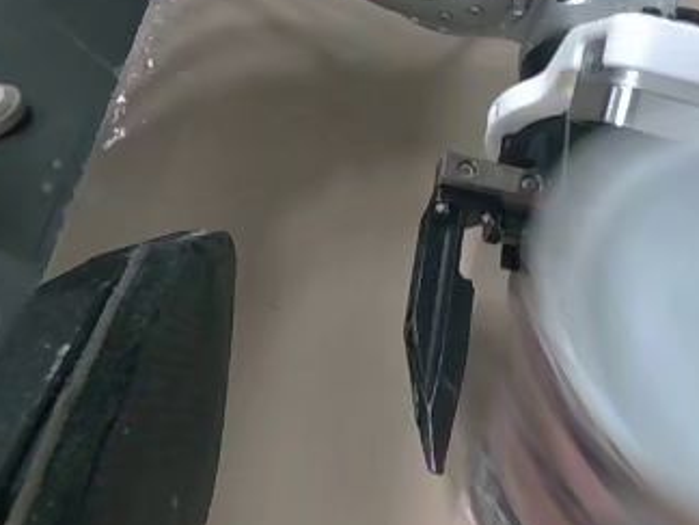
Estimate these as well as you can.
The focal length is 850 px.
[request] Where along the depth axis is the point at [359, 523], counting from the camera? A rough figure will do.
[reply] The point at [359, 523] sits about 23 centimetres away.
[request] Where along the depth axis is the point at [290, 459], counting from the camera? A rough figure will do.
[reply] The point at [290, 459] sits about 24 centimetres away.
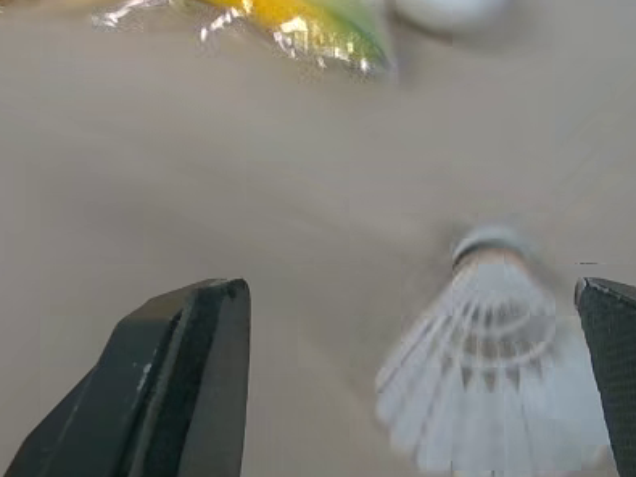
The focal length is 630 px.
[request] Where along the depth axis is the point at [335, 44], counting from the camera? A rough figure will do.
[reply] The point at [335, 44] sits about 30 centimetres away.
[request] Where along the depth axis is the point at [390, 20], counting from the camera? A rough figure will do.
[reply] The point at [390, 20] sits about 32 centimetres away.
